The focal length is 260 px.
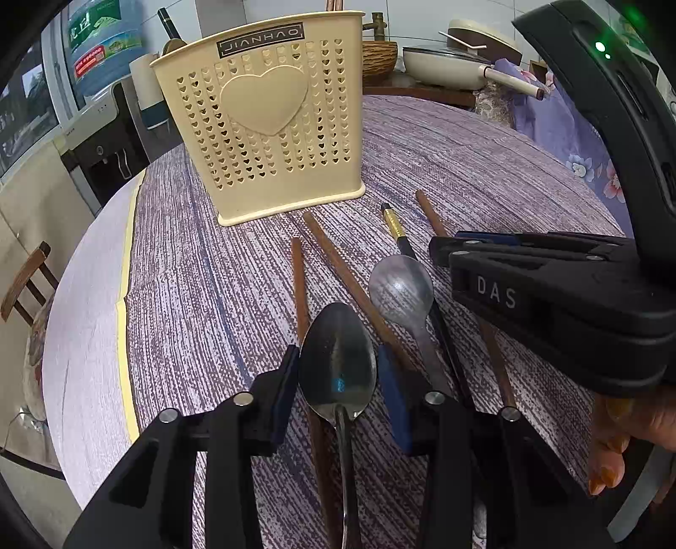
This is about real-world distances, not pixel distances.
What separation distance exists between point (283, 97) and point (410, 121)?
0.938 feet

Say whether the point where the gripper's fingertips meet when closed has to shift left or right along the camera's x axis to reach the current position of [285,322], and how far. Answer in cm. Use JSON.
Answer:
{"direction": "left", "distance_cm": 3.0}

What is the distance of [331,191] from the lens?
0.676 feet

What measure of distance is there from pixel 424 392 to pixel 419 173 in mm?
217

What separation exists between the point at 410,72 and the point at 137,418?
3.072 feet

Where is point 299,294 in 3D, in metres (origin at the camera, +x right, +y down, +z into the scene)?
(-0.024, 0.007, 0.155)

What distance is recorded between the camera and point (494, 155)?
10.36 inches

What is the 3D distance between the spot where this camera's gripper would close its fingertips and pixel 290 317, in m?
0.035

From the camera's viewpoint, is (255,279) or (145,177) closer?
(255,279)

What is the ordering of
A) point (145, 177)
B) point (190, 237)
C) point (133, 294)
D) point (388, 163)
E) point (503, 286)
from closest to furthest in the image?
1. point (503, 286)
2. point (133, 294)
3. point (190, 237)
4. point (388, 163)
5. point (145, 177)

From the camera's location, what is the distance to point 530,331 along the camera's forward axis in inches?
1.90

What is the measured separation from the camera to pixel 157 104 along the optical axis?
1.443ft

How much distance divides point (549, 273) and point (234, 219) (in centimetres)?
21.7

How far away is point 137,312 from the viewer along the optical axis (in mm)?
158

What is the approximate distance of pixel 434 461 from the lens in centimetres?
5.1

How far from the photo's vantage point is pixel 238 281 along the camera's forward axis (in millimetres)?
167

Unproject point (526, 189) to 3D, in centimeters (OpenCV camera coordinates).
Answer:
(20.5, -10.3, 21.4)

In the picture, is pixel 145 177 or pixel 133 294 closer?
pixel 133 294

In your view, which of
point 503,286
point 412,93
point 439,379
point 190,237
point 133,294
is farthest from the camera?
point 412,93

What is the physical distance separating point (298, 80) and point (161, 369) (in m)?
0.202

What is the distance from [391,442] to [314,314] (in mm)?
81

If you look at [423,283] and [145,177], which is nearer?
[423,283]

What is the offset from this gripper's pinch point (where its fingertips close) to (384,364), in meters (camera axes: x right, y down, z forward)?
(0.019, -0.002, -0.029)

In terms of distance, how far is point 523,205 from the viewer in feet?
0.648

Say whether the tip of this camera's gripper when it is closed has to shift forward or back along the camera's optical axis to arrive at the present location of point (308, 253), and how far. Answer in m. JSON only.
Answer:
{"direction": "forward", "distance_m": 0.046}

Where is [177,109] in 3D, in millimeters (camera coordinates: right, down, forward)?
(-107, -115, 117)

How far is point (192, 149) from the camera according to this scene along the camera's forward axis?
146mm
